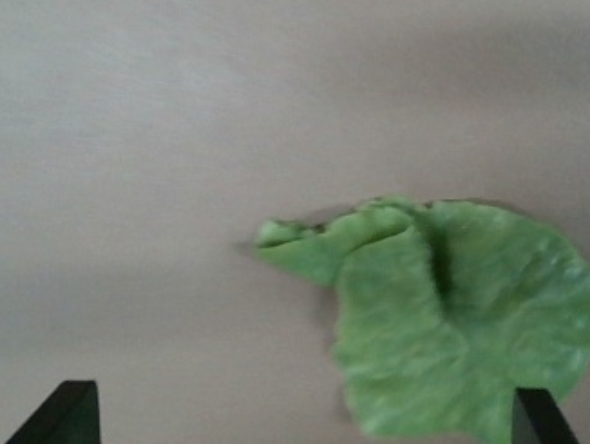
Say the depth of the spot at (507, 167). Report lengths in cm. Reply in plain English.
27.9 cm or so.

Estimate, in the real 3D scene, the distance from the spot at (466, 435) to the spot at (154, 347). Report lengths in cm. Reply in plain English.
Approximately 13.8 cm.

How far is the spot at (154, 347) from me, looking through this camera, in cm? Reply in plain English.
The camera is 30.8 cm from the spot at (154, 347).

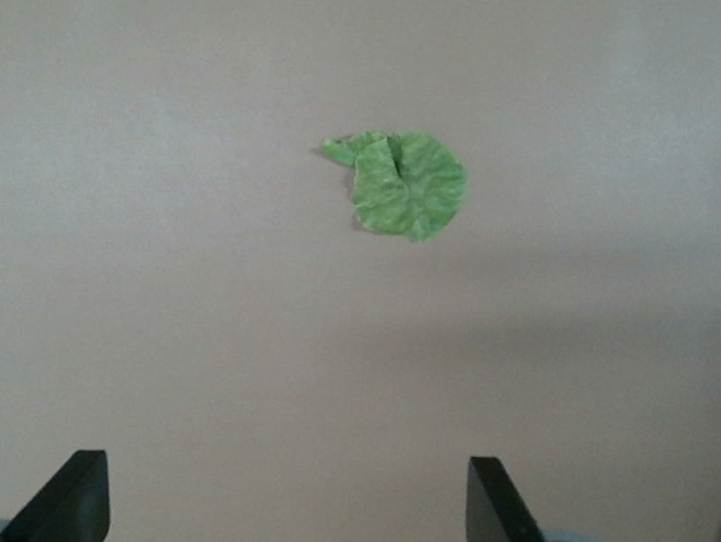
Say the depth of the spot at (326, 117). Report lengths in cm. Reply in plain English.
59.7 cm or so.

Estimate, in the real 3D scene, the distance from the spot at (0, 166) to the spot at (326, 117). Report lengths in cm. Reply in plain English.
Approximately 32.8 cm.

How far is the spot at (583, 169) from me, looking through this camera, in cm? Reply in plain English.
The camera is 61.6 cm from the spot at (583, 169).

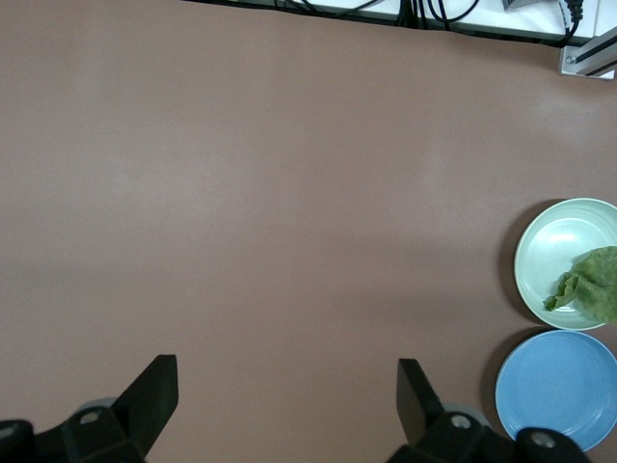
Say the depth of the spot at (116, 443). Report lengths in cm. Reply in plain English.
8.9 cm or so.

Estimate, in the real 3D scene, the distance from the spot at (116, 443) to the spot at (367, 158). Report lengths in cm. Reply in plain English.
Approximately 51.1 cm.

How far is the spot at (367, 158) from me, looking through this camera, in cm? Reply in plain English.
The camera is 55.5 cm from the spot at (367, 158).

